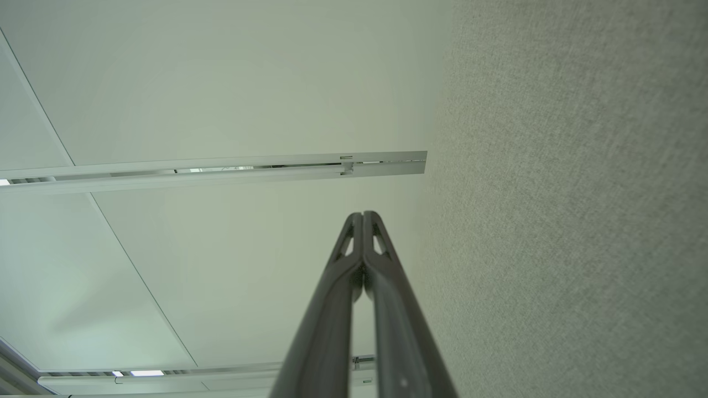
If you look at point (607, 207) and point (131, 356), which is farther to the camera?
point (131, 356)

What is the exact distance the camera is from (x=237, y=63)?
0.634m

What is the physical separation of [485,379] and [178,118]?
80.7 cm

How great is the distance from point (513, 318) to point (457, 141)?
0.172 m

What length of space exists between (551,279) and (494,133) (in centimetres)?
11.5

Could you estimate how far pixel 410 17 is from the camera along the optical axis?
1.992 ft

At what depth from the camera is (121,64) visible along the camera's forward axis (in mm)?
613

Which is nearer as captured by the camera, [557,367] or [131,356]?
[557,367]

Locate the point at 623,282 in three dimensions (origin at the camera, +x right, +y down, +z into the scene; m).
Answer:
(0.125, 0.038, 0.121)

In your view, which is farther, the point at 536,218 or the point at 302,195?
the point at 302,195

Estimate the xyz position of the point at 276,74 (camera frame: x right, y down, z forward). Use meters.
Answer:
(-0.184, -0.302, 0.654)

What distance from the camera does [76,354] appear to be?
43.31 inches

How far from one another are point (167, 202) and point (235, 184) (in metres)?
0.210

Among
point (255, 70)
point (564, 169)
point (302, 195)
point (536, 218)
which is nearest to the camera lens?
point (564, 169)

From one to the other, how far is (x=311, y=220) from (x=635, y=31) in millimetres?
803

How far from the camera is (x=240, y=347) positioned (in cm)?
114.3

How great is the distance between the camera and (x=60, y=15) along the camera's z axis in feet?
1.801

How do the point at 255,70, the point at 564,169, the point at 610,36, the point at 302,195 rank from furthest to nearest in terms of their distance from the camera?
the point at 302,195, the point at 255,70, the point at 564,169, the point at 610,36

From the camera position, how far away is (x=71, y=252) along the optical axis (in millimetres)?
842

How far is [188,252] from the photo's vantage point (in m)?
0.873

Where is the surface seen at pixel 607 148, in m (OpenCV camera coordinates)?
(0.122, -0.024, 0.126)

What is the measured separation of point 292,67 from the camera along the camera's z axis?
2.128 ft

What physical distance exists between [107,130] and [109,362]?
3.613 ft
